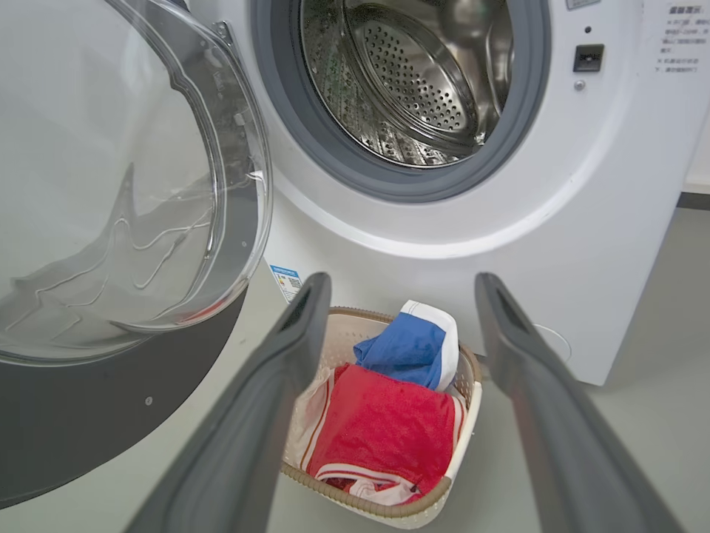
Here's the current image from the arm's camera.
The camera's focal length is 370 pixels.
The camera is separated from the spot at (444,222) by 48 cm.
The nearer to the camera, of the spot at (628,313) and the spot at (549,120), is the spot at (549,120).
The distance of the spot at (281,180) from the spot at (628,313) is about 51 cm.
Between the spot at (639,410) and the spot at (379,20), the distance is 82 cm.
Along the camera's viewing axis, the spot at (281,180) is 57 cm out.
The camera sees the spot at (648,44) at a depth of 25 cm.
The spot at (379,20) lies at roughly 71 cm from the camera.
